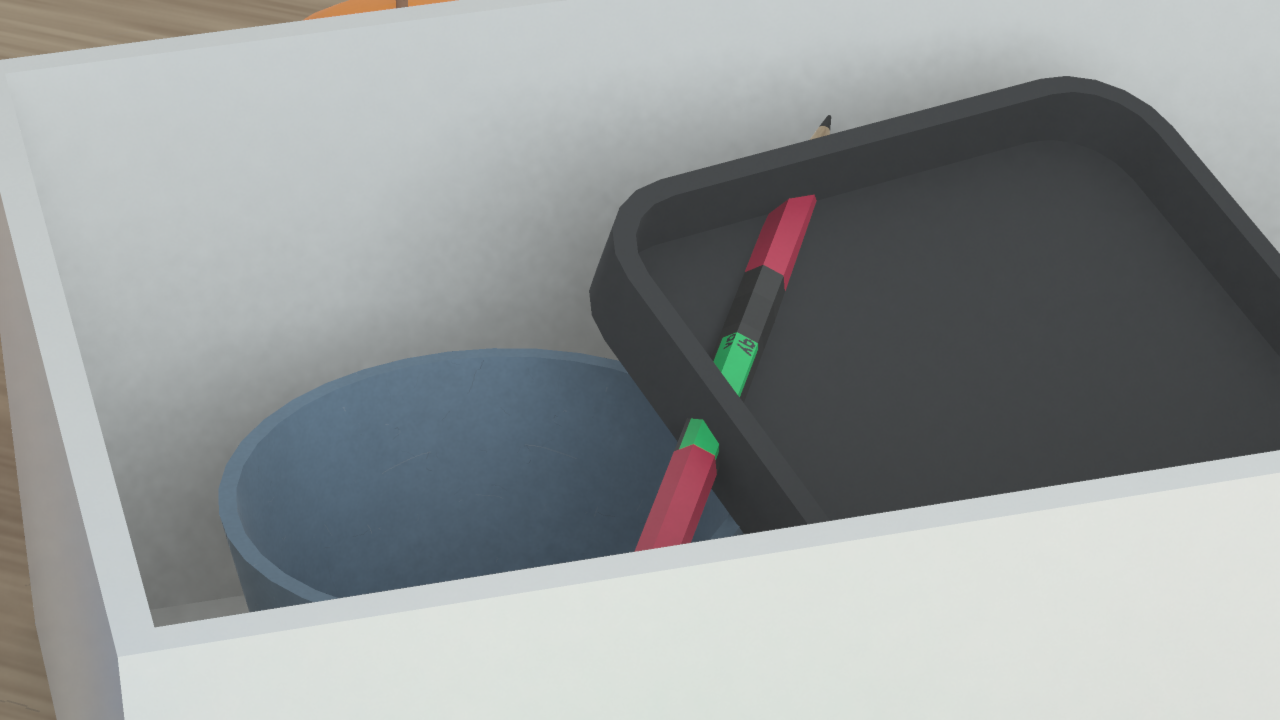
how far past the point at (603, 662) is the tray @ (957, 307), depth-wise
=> 12.6 centimeters
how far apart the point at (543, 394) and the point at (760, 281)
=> 4.8 centimeters
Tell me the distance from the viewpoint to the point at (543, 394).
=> 73.7 centimeters
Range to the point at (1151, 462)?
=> 71.6 centimeters
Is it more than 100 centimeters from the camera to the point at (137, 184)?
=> No
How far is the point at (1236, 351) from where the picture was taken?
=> 74.0 centimeters
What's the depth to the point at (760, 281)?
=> 71.4 centimeters
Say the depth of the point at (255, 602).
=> 68.6 centimeters
